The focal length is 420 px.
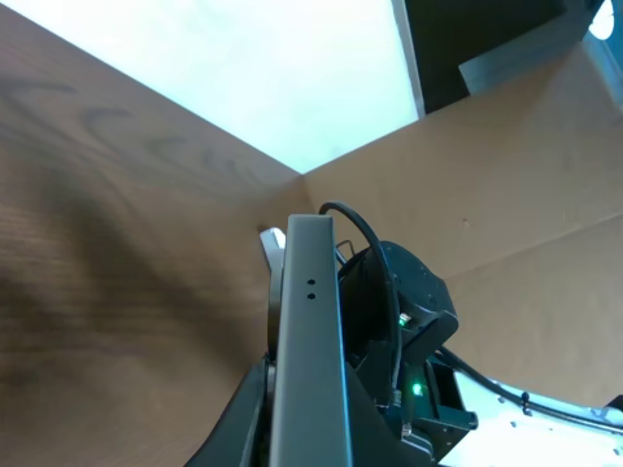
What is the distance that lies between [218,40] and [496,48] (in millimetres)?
786

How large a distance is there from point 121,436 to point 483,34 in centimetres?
96.2

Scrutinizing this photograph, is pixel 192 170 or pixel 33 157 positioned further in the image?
pixel 192 170

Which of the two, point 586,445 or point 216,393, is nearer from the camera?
point 586,445

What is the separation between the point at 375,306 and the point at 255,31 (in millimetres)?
481

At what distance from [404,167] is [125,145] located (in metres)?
0.77

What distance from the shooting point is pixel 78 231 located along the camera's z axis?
386mm

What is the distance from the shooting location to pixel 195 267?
53.9 centimetres

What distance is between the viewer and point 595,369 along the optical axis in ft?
2.98

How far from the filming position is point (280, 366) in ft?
0.26

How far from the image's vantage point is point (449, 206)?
1.06 meters

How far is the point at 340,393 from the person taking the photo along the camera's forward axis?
0.241 feet

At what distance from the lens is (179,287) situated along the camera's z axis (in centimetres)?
49.4

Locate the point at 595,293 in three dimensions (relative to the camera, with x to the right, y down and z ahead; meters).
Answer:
(0.634, 0.135, 0.930)

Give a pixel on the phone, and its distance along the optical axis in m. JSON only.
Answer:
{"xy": [312, 323], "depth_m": 0.086}

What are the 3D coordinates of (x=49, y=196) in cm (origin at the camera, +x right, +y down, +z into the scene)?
(-23.1, -3.3, 37.1)

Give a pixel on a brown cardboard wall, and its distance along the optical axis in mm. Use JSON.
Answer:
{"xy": [519, 169], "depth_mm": 1011}

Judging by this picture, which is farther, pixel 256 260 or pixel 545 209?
pixel 545 209

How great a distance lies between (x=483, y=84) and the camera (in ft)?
3.49
